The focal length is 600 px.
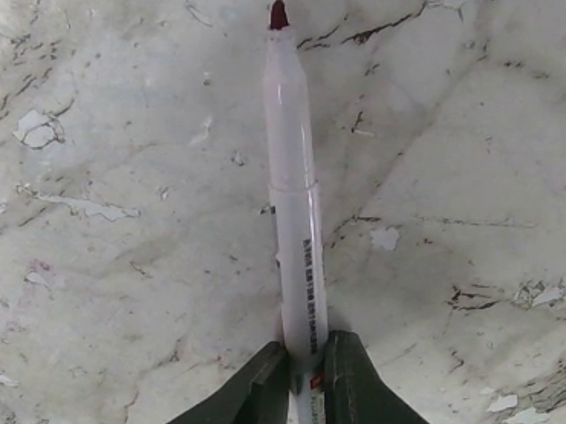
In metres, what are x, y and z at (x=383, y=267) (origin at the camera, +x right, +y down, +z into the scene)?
(0.023, 0.013, 0.135)

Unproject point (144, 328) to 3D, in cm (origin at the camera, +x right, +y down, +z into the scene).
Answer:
(-3.3, 2.8, 14.3)

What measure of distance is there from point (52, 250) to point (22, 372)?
3.9cm

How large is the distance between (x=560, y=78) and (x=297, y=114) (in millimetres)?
51

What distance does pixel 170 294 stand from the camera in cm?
13.8

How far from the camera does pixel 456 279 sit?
0.452 feet

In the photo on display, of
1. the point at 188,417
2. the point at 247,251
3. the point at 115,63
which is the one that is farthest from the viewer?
the point at 247,251

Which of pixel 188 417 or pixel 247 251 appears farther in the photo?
pixel 247 251

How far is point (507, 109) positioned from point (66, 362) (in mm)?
116

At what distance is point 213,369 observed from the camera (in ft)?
0.49

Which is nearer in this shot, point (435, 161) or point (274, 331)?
point (435, 161)

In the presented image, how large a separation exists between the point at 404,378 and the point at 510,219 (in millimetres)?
52

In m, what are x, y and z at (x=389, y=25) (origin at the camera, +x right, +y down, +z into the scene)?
(0.019, -0.033, 0.109)

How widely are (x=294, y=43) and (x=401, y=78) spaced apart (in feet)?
0.07

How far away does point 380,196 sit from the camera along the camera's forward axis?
126 millimetres

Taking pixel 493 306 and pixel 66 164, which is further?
pixel 493 306

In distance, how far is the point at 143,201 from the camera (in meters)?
0.13

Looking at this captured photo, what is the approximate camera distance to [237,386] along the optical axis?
104 millimetres

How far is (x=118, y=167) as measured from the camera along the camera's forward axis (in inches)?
4.80

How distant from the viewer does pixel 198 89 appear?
114mm

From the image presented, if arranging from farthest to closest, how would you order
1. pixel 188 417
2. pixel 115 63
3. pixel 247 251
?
pixel 247 251, pixel 115 63, pixel 188 417

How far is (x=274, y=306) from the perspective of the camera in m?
0.14
